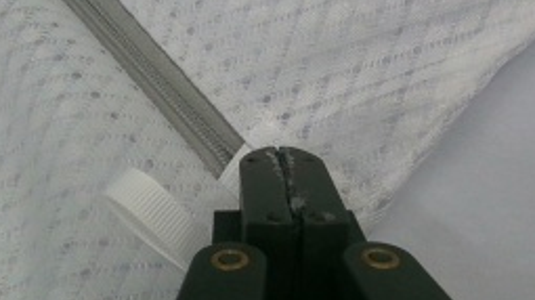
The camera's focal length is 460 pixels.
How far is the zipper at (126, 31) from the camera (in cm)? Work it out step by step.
Actual size ≈ 1.1 cm
Edge pixels: (108, 48), (138, 21)
Size in pixels = √((138 − 108)² + (48 − 21)²) = 40 px
Distance = focal length × actual size / size in pixels = 460 × 1.1 / 40 = 12.7 cm
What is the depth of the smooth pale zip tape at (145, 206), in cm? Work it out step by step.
Actual size ≈ 1.0 cm
Edge pixels: (140, 235), (174, 198)
Size in pixels = √((174 − 140)² + (235 − 198)²) = 50 px
Distance = focal length × actual size / size in pixels = 460 × 1.0 / 50 = 9.2 cm
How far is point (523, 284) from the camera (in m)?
0.097
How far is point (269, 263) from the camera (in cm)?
7.7
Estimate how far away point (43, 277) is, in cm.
11.0
